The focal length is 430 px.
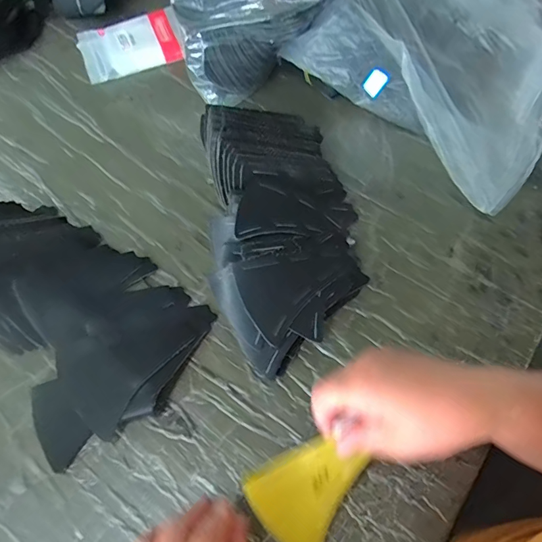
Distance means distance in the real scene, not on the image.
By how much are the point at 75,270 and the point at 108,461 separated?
194 mm

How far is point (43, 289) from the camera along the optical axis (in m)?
0.436

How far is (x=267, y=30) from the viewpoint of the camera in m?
0.550

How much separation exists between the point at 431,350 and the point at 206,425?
0.739 ft

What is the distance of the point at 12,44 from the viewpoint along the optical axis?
0.660 m

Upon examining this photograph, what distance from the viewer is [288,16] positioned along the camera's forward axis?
1.770 ft

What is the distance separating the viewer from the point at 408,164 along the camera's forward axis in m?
0.533

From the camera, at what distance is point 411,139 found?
55.2cm

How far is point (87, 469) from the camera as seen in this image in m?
0.372

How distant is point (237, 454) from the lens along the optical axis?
373mm

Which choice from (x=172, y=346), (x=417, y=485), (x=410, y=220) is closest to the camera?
(x=417, y=485)

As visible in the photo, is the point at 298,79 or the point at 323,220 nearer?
the point at 323,220

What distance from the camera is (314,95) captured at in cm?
59.1

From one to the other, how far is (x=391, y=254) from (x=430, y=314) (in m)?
0.077

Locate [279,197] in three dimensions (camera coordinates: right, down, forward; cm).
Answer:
(1.0, -7.9, 46.0)

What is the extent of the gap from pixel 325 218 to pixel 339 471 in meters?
0.249

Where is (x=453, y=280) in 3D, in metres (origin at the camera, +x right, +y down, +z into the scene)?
(0.192, 0.010, 0.449)

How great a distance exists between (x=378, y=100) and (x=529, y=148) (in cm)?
18.6

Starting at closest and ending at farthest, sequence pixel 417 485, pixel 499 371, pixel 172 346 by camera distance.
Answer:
pixel 499 371 → pixel 417 485 → pixel 172 346

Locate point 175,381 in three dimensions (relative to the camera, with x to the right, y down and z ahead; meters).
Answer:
(-0.092, 0.106, 0.410)

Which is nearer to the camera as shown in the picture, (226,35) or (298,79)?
(226,35)

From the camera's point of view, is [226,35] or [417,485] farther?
[226,35]

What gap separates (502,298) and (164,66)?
547 mm
